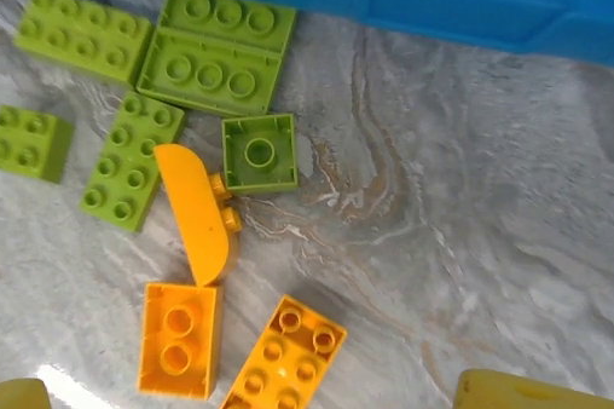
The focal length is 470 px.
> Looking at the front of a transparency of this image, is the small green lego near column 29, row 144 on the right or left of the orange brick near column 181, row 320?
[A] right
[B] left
[B]
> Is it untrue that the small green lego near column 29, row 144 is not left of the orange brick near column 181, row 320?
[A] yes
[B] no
[A]
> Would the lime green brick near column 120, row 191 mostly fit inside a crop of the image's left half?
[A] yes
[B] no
[A]
